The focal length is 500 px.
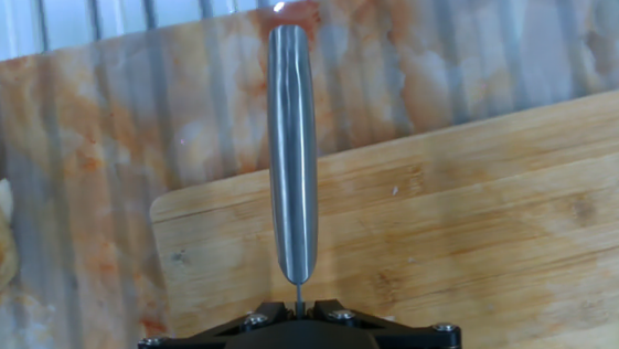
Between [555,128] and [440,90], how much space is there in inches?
2.95

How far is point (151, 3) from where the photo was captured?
1.164ft

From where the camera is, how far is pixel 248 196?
0.32 metres

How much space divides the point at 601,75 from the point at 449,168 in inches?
4.80

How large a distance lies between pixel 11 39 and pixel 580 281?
0.42 meters

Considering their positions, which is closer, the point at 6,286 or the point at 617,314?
the point at 617,314

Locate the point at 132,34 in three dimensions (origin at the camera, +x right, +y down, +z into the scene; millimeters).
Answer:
(-124, -98, 351)

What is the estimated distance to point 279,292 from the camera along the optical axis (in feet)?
1.05

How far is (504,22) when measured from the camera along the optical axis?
33.8cm

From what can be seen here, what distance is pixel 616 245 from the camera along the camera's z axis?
0.31 metres

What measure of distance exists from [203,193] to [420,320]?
0.526 feet

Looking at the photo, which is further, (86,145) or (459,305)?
(86,145)

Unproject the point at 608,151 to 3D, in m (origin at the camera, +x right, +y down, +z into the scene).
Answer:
(0.186, -0.014, 0.313)

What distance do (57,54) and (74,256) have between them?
5.62 inches

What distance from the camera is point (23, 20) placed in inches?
14.12

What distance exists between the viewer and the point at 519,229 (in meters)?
0.31

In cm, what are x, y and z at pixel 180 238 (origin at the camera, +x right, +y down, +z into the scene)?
(-8.4, 4.1, 32.4)

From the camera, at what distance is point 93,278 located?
34.3 cm

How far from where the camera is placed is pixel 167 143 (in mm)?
346

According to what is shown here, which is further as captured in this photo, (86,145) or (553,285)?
(86,145)

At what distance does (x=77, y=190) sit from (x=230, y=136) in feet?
0.37
